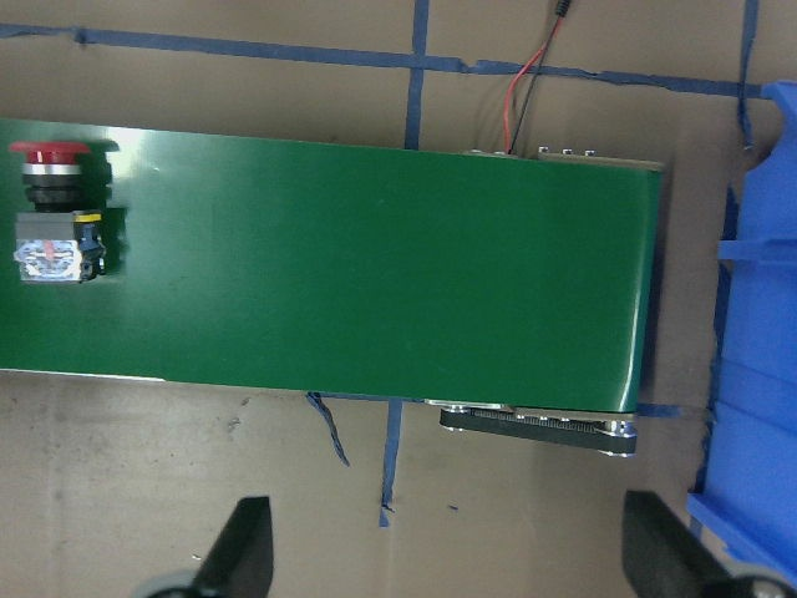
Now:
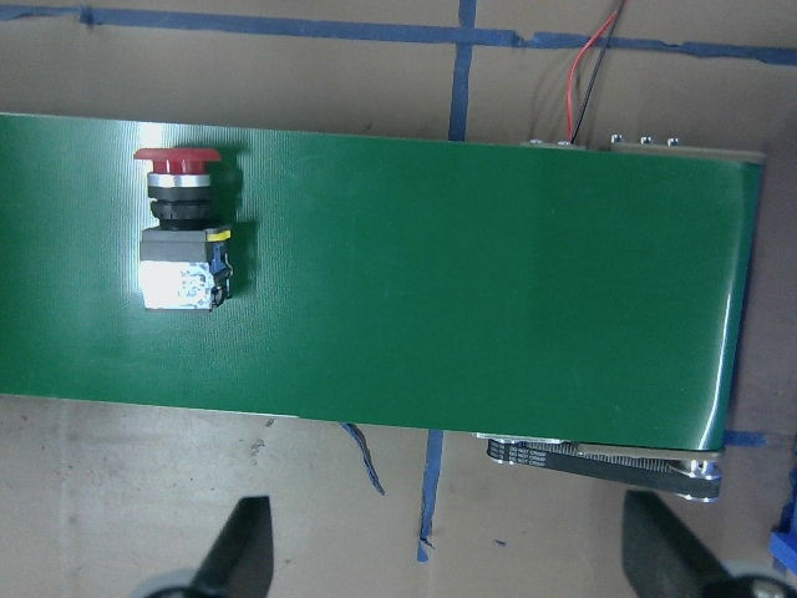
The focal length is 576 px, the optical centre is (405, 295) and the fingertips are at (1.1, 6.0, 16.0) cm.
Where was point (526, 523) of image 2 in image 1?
[475, 489]
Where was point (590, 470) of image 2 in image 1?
[530, 435]
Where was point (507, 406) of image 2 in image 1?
[453, 376]
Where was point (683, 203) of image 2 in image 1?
[597, 203]
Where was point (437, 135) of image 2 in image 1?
[392, 145]
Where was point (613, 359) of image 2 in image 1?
[542, 334]
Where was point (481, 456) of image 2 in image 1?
[435, 428]
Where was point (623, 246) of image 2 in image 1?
[547, 238]
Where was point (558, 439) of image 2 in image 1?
[498, 403]
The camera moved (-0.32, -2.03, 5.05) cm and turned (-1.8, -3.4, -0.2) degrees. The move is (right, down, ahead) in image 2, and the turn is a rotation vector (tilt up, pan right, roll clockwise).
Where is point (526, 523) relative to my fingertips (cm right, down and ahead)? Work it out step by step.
Same point in image 1: (475, 489)
Lens distortion: small
With the camera's turn undone = (475, 489) rotated by (1.8, 3.4, 0.2) degrees = (508, 471)
Parallax in y = 471 - 523 = -52 px
Pixels from centre = 471 - 295 = 176 px
Depth = (focal length * move down - pixels from centre * move ahead) / parallax = (576 * (-2.03) - 176 * 5.05) / (-52) = (-1169.28 - 888.8) / (-52) = -2058.08 / (-52) = 39.6 cm
Right of the camera = (x - centre x) * depth / focal length = (526 - 405) * 39.6 / 576 = 8.3 cm
Down from the camera = (y - centre y) * depth / focal length = (523 - 295) * 39.6 / 576 = 15.7 cm
From the fingertips = (right, down, depth) - fingertips = (8.3, 15.7, 39.6) - (1.1, 6.0, 16.0) = (7.2, 9.7, 23.6) cm
Would the fingertips close on that exact spot? no
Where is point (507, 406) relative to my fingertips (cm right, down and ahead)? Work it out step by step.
Same point in image 1: (453, 376)
Lens distortion: small
With the camera's turn undone = (453, 376) rotated by (1.8, 3.4, 0.2) degrees = (487, 358)
Parallax in y = 358 - 406 = -48 px
Pixels from centre = 358 - 295 = 63 px
Depth = (focal length * move down - pixels from centre * move ahead) / parallax = (576 * (-2.03) - 63 * 5.05) / (-48) = (-1169.28 - 318.15) / (-48) = -1487.43 / (-48) = 31.0 cm
Right of the camera = (x - centre x) * depth / focal length = (507 - 405) * 31.0 / 576 = 5.5 cm
Down from the camera = (y - centre y) * depth / focal length = (406 - 295) * 31.0 / 576 = 6.0 cm
From the fingertips = (right, down, depth) - fingertips = (5.5, 6.0, 31.0) - (1.1, 6.0, 16.0) = (4.4, 0.0, 15.0) cm
Would the fingertips close on that exact spot? no
